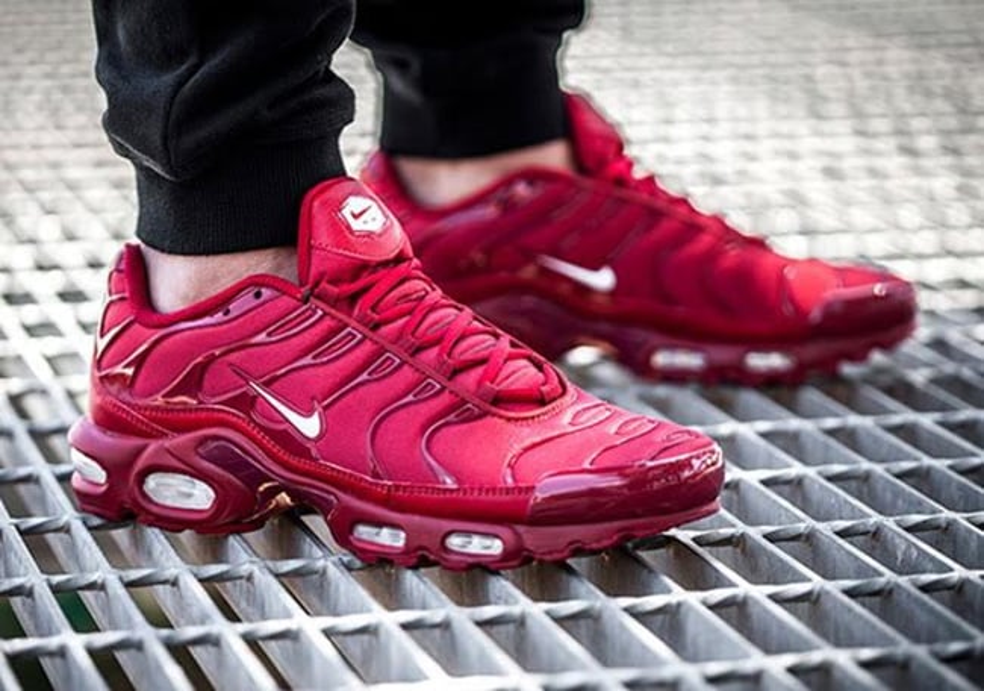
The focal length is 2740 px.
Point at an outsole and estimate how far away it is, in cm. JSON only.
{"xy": [338, 509], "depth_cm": 119.9}
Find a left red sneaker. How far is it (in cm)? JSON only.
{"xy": [644, 273], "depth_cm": 144.7}
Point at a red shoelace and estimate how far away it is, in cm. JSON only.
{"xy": [450, 335], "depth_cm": 120.7}
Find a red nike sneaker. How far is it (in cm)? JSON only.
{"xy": [365, 412], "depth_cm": 119.6}
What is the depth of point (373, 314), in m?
1.204
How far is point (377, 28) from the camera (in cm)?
144.7
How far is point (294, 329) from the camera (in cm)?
120.3
